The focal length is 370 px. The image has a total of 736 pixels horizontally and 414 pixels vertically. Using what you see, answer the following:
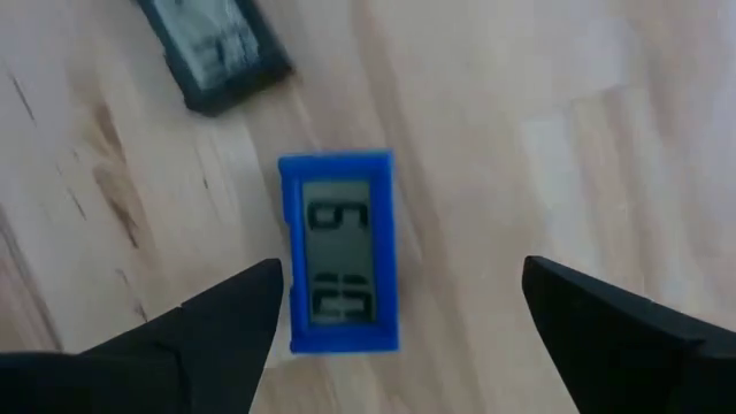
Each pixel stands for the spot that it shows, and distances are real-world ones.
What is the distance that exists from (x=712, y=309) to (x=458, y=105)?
11.4 cm

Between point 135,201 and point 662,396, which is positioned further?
point 135,201

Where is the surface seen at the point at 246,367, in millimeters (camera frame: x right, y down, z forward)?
(-29, 36, 83)

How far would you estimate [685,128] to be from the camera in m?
0.127

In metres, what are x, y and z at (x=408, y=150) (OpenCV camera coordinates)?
(0.011, -0.019, 0.130)

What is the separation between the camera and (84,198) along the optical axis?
0.134m

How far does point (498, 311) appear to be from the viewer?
0.132m

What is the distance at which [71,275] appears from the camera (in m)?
0.135

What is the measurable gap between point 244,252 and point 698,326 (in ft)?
0.407

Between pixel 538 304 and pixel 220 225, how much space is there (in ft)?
0.348

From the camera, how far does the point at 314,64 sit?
0.424 feet

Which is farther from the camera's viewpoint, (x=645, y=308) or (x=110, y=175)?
(x=110, y=175)

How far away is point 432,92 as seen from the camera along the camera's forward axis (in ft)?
0.422

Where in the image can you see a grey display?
(339, 253)

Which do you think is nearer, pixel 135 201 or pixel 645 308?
pixel 645 308

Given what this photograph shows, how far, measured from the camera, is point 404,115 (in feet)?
0.424

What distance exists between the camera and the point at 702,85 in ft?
0.414

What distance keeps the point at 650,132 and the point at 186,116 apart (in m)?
0.161
